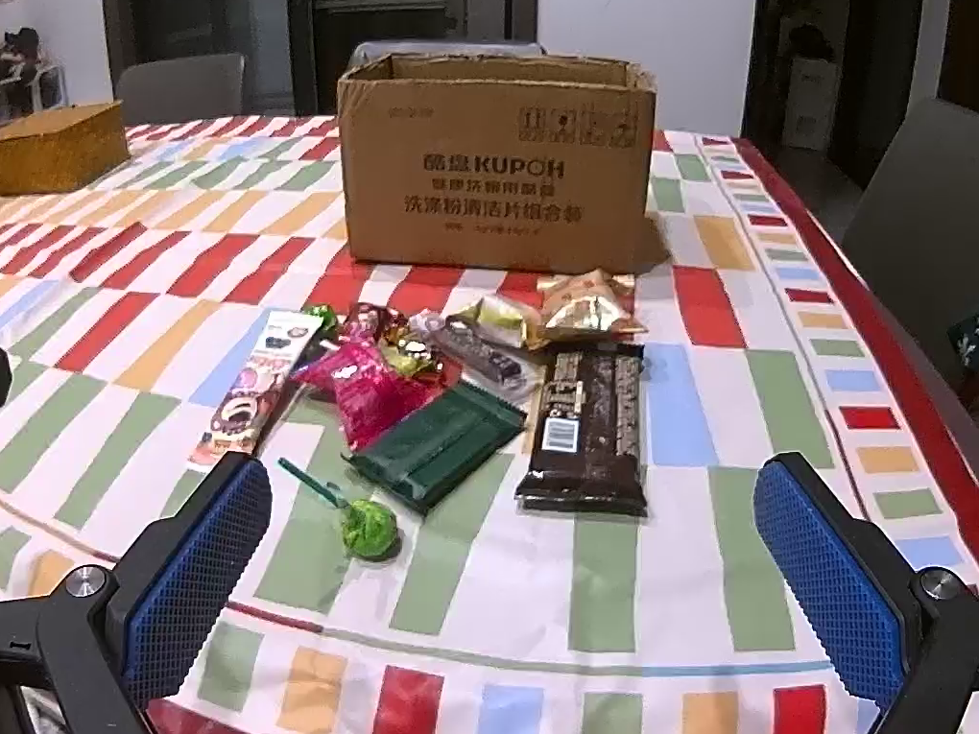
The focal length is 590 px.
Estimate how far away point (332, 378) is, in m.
0.313
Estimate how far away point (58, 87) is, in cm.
173.7
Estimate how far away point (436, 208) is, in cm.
44.7
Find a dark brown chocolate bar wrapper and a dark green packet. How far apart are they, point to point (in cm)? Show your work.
Dark brown chocolate bar wrapper: pixel (597, 474), depth ≈ 27.3 cm
Dark green packet: pixel (437, 443), depth ≈ 29.6 cm
Difference across the image ≈ 8.0 cm
Depth difference = 29.6 - 27.3 = 2.3 cm
Distance = sqrt(difference across the image^2 + depth difference^2) = sqrt(8.0^2 + 2.3^2) = 8.3 cm
